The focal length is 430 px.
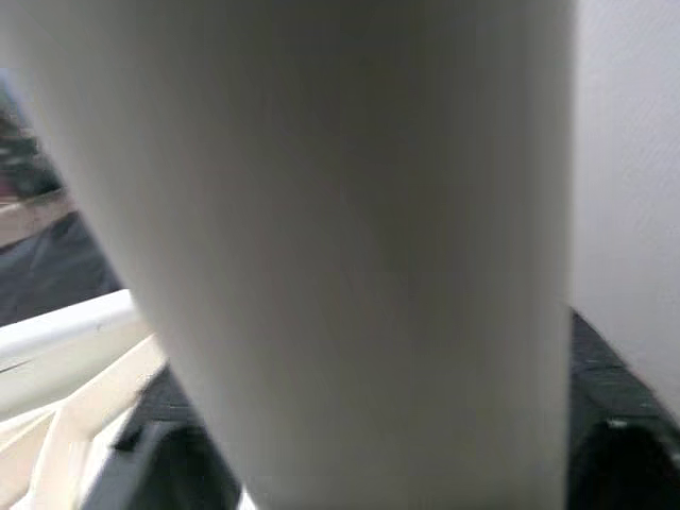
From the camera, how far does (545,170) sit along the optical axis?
0.050 metres

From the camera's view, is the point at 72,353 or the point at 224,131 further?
the point at 72,353

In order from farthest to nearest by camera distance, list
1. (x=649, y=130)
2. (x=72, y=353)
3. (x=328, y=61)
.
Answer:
(x=72, y=353)
(x=649, y=130)
(x=328, y=61)

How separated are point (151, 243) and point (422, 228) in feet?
0.101

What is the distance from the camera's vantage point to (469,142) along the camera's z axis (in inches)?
1.67

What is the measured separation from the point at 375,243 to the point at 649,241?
233 mm

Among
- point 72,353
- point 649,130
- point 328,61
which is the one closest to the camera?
point 328,61

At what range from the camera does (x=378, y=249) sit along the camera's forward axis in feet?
0.147

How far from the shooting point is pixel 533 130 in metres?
0.045

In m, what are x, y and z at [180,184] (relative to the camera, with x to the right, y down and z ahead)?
(-0.017, -0.007, 0.044)

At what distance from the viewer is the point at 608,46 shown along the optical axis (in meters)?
0.197

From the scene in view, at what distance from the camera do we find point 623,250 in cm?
23.3

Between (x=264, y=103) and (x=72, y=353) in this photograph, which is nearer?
(x=264, y=103)

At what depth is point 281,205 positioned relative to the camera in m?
0.043

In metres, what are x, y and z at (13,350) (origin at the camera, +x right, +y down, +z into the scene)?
(-0.208, 0.063, 0.266)

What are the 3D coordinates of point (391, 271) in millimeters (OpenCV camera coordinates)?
(5, 2, 46)

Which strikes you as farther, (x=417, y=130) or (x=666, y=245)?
(x=666, y=245)

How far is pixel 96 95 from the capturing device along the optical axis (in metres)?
0.041

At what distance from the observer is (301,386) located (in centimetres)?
5.3

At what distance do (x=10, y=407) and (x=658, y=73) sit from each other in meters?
0.389

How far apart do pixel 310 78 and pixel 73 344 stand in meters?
0.303
